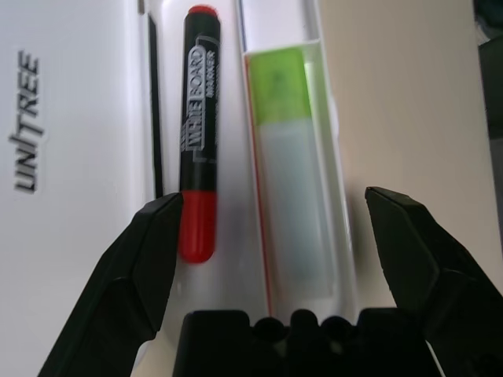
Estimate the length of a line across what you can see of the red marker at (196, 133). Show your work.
Real size ≈ 1.7 cm
Edges: (180, 133), (216, 134)
Size in the image = sqrt((216 - 180)^2 + (134 - 133)^2) = 36 px
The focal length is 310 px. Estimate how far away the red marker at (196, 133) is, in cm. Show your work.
Depth = focal length * real size / size in the image = 310 * 1.7 / 36 = 14.6 cm
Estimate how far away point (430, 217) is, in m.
0.09
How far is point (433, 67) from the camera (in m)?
0.14
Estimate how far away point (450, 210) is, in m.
0.14
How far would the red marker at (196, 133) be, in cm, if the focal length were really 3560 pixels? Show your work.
Depth = focal length * real size / size in the image = 3560 * 1.7 / 36 = 168.1 cm
